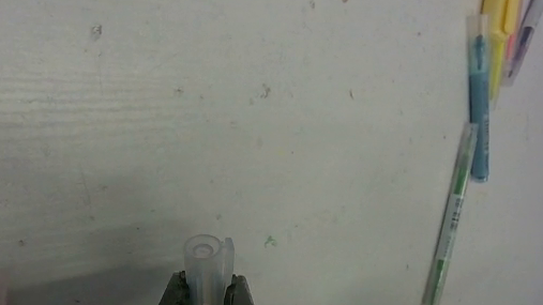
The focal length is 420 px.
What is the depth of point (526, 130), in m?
0.377
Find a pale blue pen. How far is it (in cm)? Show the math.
Pixel: (477, 24)
Endpoints: (477, 15), (482, 181)
Apparent size = sqrt((482 - 477)^2 + (181 - 15)^2) = 166 px
Actual size: about 11.8 cm
Depth = focal length * actual size / apparent size = 420 * 11.8 / 166 = 29.9 cm
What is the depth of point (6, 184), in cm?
12.5
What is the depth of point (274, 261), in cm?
20.1
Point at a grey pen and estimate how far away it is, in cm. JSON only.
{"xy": [537, 4], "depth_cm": 33.6}
